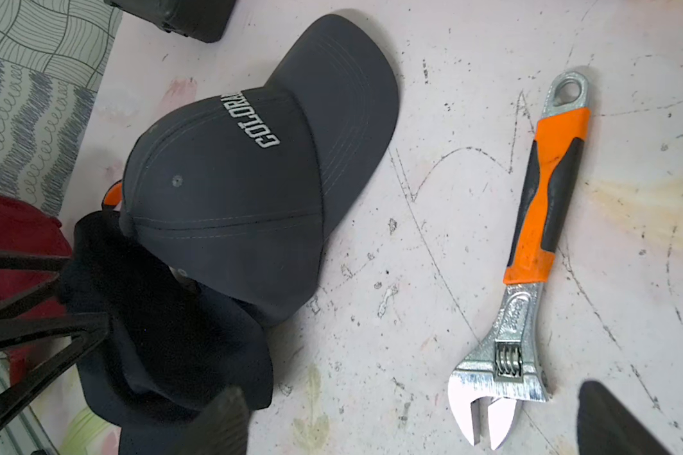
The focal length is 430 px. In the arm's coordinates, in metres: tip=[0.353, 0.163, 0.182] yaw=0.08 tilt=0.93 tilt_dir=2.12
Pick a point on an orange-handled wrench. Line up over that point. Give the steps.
Orange-handled wrench: pixel (534, 222)
Spot straight below the gripper: (567, 362)
Gap right in the image: about -0.008 m
Gap up in the image: about 0.068 m
Image right, in the arm's axes = (cos(yaw), sin(yaw)) = (cos(0.08), sin(0.08)) = (0.997, 0.080)
Image up, in the arm's axes = (-sin(yaw), cos(yaw)) = (-0.080, 0.997)
Move = gap right * image right + gap up * image up = -0.008 * (0.997, 0.080) + 0.068 * (-0.080, 0.997) = (-0.013, 0.067) m
Goal = tip + move = (0.353, 0.163) + (-0.013, 0.067) = (0.340, 0.230) m
Length of the move = sqrt((-0.013)^2 + 0.067^2) = 0.068 m
Lined up before moving (within 0.02 m)? 0.068 >= 0.02, so no
